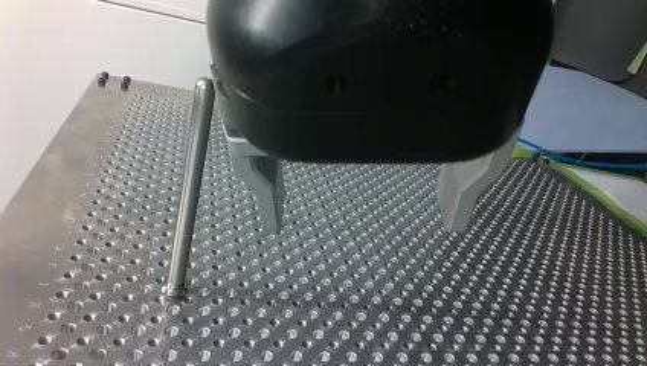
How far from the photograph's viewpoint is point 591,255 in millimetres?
582

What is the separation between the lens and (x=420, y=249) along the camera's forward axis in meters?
0.48

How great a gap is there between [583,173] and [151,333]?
0.89 m

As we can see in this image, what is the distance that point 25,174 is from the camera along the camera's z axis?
1.20 metres

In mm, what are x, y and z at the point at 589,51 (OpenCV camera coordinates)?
(802, -450, 1429)

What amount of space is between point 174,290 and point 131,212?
117 millimetres

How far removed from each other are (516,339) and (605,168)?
79.4 cm

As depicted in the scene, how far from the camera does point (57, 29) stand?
3.424 ft

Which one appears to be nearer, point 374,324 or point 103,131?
point 374,324

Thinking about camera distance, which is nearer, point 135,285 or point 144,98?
point 135,285

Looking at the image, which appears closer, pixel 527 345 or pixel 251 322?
pixel 251 322

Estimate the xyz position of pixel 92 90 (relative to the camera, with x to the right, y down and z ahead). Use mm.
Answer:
(-318, -144, 626)

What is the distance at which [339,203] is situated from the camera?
0.53m

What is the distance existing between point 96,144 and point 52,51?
2.423ft

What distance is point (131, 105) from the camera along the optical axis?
61.6 cm

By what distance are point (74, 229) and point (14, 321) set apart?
4.00 inches

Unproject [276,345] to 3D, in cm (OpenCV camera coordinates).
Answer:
(-3.6, 10.2, 31.9)

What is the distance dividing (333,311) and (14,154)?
1148 mm

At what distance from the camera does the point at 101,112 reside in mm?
574

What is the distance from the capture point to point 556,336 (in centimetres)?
41.1

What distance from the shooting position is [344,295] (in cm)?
38.3

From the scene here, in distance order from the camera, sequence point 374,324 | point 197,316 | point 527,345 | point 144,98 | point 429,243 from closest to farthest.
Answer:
point 197,316 < point 374,324 < point 527,345 < point 429,243 < point 144,98

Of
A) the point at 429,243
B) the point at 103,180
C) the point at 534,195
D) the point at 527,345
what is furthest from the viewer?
the point at 534,195
